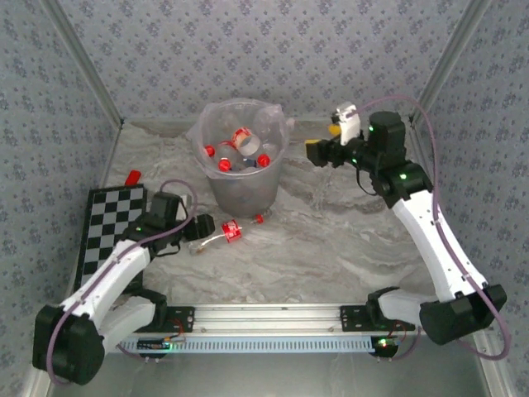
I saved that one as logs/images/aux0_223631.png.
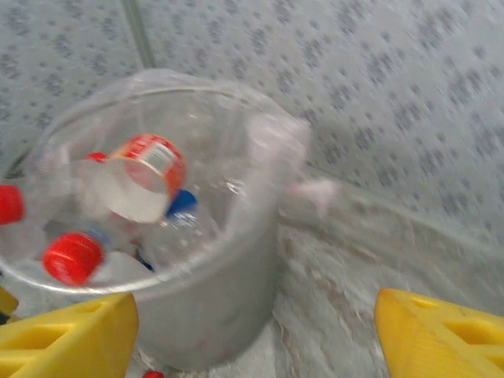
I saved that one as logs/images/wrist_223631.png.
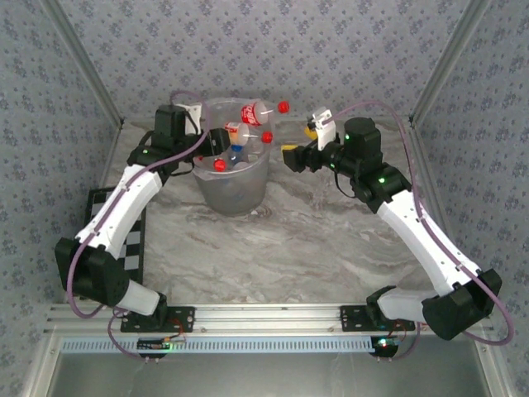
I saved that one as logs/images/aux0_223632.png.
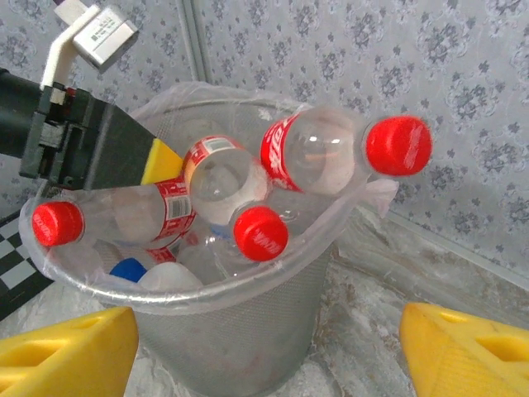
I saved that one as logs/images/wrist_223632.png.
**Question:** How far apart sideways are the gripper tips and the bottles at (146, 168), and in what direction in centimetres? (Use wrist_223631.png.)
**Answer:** 8.3 cm left

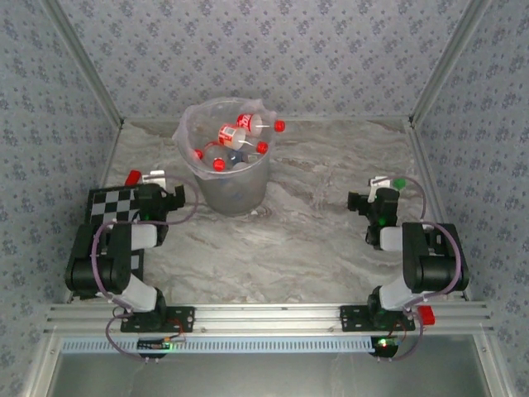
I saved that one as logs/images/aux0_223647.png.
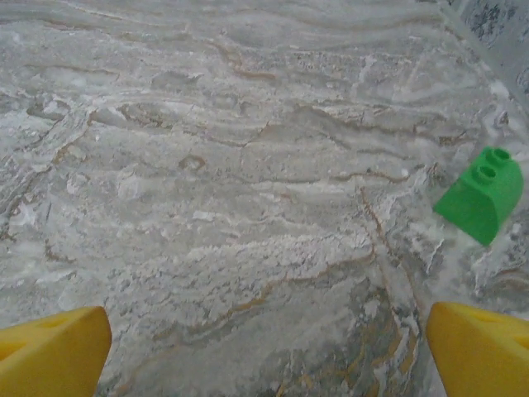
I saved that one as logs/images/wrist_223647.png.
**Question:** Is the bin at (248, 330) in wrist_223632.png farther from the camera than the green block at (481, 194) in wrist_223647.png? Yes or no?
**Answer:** Yes

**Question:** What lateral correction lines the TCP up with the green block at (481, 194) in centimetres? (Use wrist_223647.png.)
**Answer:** 10.2 cm right

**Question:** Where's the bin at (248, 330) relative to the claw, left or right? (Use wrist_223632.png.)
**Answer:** Left

